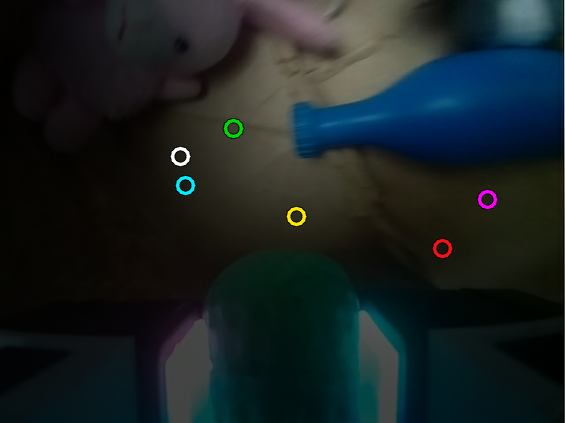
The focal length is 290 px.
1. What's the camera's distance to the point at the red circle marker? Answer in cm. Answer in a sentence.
The depth is 10.4 cm.
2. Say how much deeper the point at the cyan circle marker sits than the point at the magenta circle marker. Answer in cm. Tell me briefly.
Approximately 2.6 cm.
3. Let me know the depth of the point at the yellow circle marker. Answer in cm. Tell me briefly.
Maybe 11.3 cm.
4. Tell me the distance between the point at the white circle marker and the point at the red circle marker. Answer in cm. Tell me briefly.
About 10.9 cm apart.
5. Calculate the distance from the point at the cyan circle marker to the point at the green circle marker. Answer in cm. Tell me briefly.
Just about 3.1 cm.
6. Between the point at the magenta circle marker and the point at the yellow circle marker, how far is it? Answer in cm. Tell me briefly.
Approximately 6.7 cm.
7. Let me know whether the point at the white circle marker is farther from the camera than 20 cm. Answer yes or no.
no
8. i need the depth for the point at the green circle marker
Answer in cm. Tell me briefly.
Around 11.4 cm.
